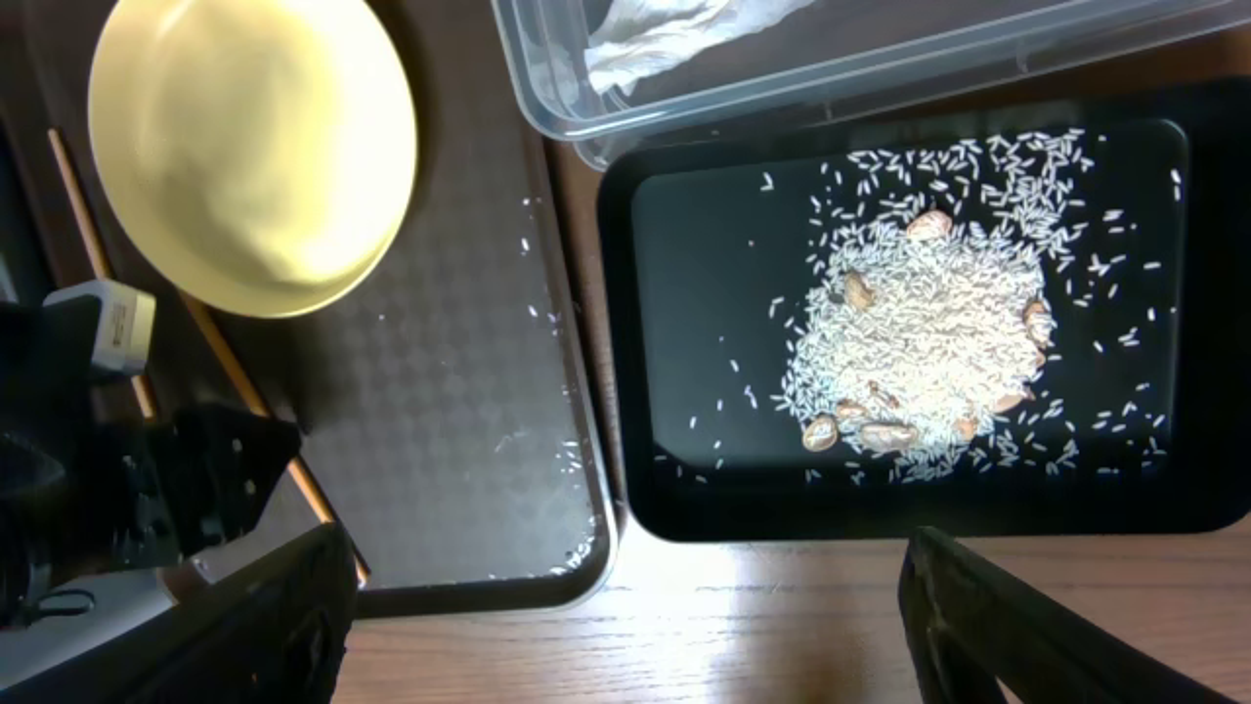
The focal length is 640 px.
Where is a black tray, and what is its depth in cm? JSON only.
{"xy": [757, 499], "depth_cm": 33.7}
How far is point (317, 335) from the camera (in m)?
0.360
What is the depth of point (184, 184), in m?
0.351
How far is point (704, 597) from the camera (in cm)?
35.8
